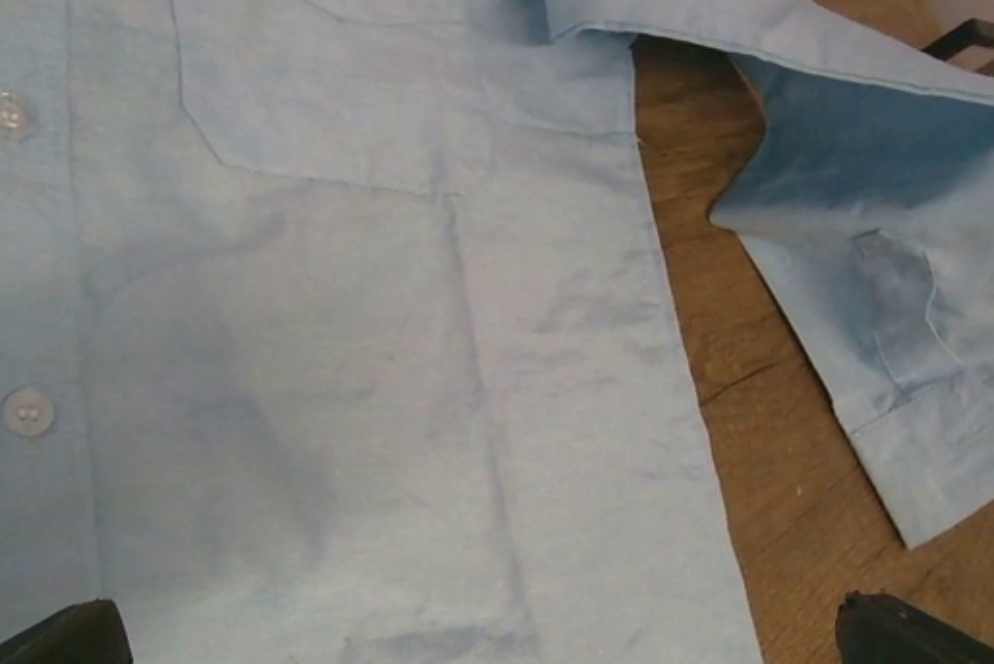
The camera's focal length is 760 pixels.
If x were measured rightward from the left edge, which of the pocket at (335, 72) and the image centre would have the higher x, the centre or the object?
(A) the object
(B) the centre

(B) the centre

In a horizontally flipped copy of this photo, is the sleeve cuff at (952, 422) to the right or left of the pocket at (335, 72)?
(A) left
(B) right

(A) left

